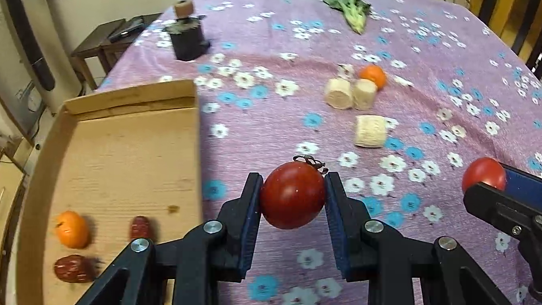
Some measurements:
Input: Sorting the image centre and the cardboard tray at (120, 156) by x ascending, which comes first, the object or the centre?
Output: the object
Input: Assuming grippers parked at each side edge of the image and the closer one picks things up, will the right gripper pick up the cardboard tray at (120, 156)?
Output: no
